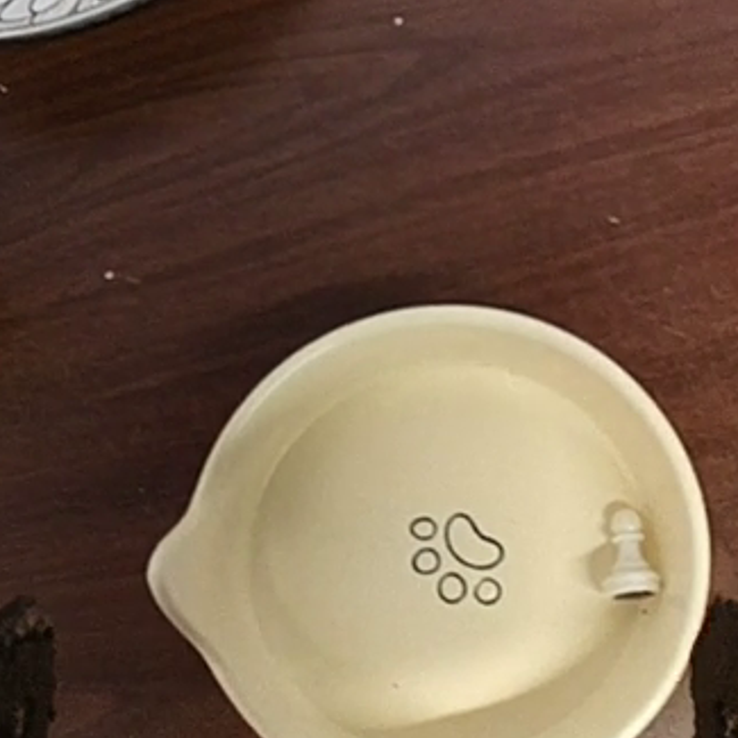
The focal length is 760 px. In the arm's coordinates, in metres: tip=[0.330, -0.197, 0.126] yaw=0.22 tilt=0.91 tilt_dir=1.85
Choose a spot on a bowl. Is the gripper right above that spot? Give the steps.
Bowl: pixel (384, 564)
Where the gripper would land: (407, 640)
Offset right in the picture ≈ -0.007 m
Offset up in the picture ≈ 0.021 m
Picture right, in the arm's axes = (cos(yaw), sin(yaw)) = (cos(0.22), sin(0.22)) = (0.976, 0.218)
Picture up, in the arm's axes = (-sin(yaw), cos(yaw)) = (-0.218, 0.976)
Move = offset right * picture right + offset up * picture up = -0.007 * (0.976, 0.218) + 0.021 * (-0.218, 0.976) = (-0.011, 0.019) m
New position = tip + move = (0.330, -0.197) + (-0.011, 0.019) = (0.319, -0.178) m
Distance to move = sqrt((-0.011)^2 + 0.019^2) = 0.022 m
Lined up (within 0.02 m)? 0.022 >= 0.02, so no
